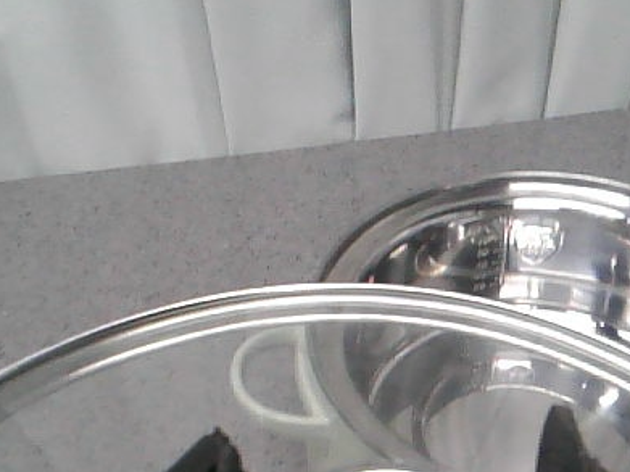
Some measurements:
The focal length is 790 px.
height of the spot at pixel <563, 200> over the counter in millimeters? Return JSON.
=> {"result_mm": 126}
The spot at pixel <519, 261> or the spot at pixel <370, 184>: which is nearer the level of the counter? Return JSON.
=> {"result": "spot at pixel <370, 184>"}
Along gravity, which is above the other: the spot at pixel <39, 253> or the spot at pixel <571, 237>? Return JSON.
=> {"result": "spot at pixel <571, 237>"}
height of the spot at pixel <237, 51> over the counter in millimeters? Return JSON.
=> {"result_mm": 98}
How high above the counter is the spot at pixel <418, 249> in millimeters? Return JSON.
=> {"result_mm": 114}
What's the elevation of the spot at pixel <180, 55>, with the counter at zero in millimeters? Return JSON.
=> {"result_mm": 97}
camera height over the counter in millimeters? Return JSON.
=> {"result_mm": 379}
